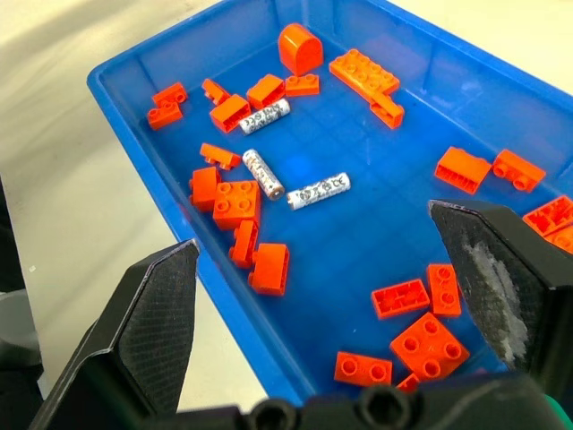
### Camera distance of the spot at pixel (453, 360)?
A) 282 millimetres
B) 182 millimetres
B

### Which is nearest the camera out of the spot at pixel (444, 346) and the spot at pixel (117, 31)?
A) the spot at pixel (117, 31)
B) the spot at pixel (444, 346)
B

### depth of the spot at pixel (444, 63)
A) 100 millimetres
B) 244 millimetres
C) 156 millimetres
B

### What's the distance to the spot at pixel (318, 208) from the camera position?
A) 413 millimetres
B) 249 millimetres
C) 1137 millimetres
D) 685 millimetres
B

### How far is the spot at pixel (310, 173) away from the spot at pixel (525, 199)?
A) 144 millimetres
B) 499 millimetres
C) 268 millimetres
A

### Depth reading at the spot at pixel (525, 199)?
A) 227 millimetres
B) 778 millimetres
C) 342 millimetres
D) 516 millimetres
A

